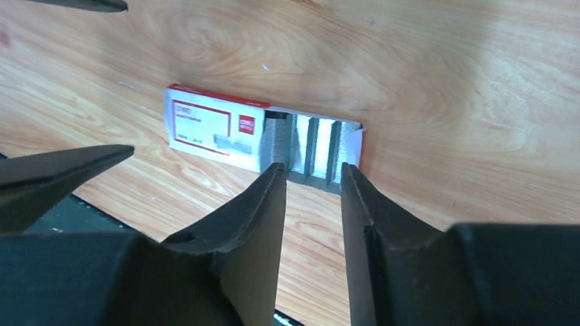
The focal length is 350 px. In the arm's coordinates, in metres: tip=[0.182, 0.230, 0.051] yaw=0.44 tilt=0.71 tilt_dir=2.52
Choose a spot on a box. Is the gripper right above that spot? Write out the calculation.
Box: at (239, 131)
Where the gripper would land: (330, 145)
Offset right in the picture ≈ -0.051 m
Offset up in the picture ≈ 0.004 m
Picture right, in the arm's axes = (cos(yaw), sin(yaw)) = (cos(0.44), sin(0.44)) = (0.905, 0.426)
Picture up, in the arm's axes = (-sin(yaw), cos(yaw)) = (-0.426, 0.905)
Move = offset right × picture right + offset up × picture up = -0.051 × (0.905, 0.426) + 0.004 × (-0.426, 0.905) = (-0.048, -0.018) m
New position = tip + move = (0.182, 0.230) + (-0.048, -0.018) = (0.134, 0.212) m
Distance to move = √((-0.048)² + (-0.018)²) = 0.051 m
Lined up (within 0.02 m)? 0.051 ≥ 0.02, so no
